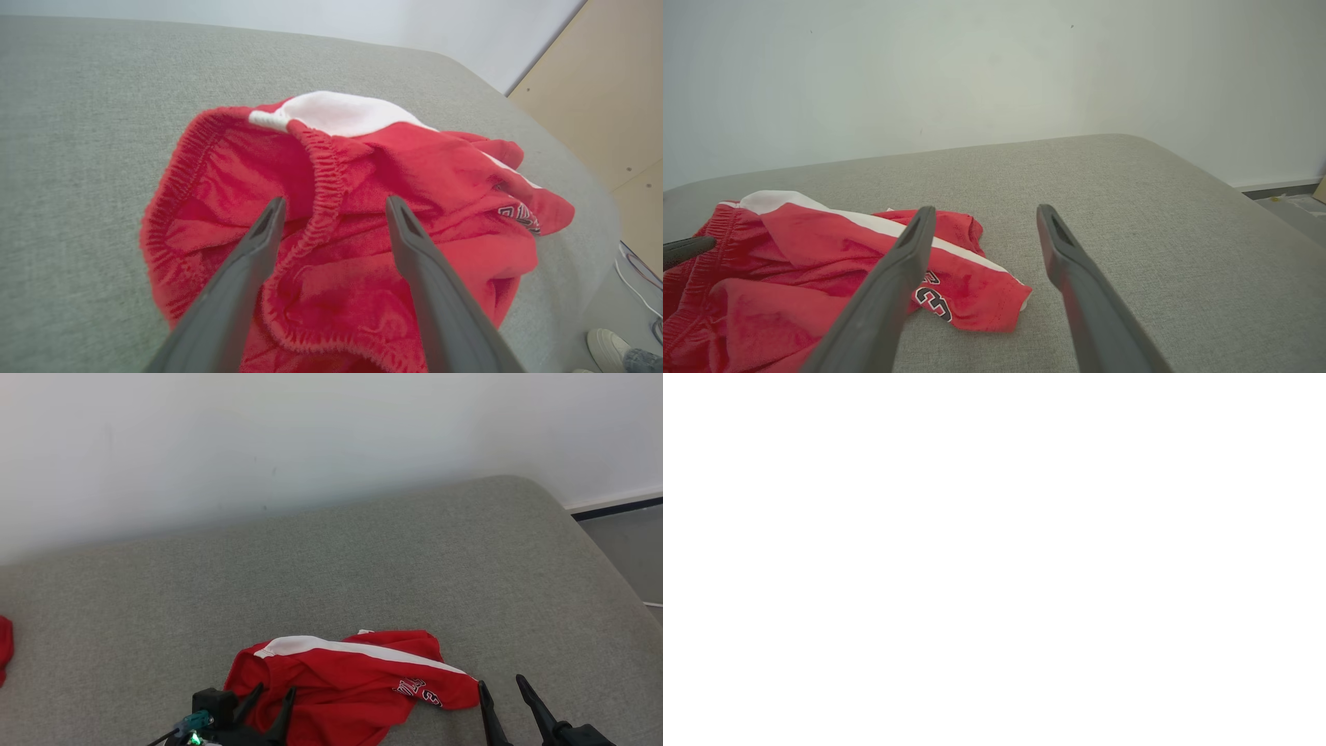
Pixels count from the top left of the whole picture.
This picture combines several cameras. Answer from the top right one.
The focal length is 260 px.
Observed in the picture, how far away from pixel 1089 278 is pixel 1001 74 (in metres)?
0.613

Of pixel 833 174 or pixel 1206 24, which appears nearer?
pixel 833 174

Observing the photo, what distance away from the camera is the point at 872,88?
0.594m

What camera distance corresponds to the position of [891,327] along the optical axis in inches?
2.62

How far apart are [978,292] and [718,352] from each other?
0.611ft

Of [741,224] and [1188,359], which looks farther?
[741,224]

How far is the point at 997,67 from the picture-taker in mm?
584

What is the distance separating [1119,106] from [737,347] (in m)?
0.767

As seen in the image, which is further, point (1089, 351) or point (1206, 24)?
point (1206, 24)

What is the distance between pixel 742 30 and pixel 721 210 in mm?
584

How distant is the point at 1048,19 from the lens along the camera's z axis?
0.542m

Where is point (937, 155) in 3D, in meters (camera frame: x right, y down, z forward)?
(-0.106, -0.093, 0.464)

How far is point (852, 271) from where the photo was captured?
0.671 feet

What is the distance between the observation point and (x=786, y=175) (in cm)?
43.9

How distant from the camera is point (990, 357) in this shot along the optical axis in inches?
7.00

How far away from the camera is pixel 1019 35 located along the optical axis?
0.555 m

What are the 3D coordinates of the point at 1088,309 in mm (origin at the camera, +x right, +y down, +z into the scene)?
(25, 28, 68)
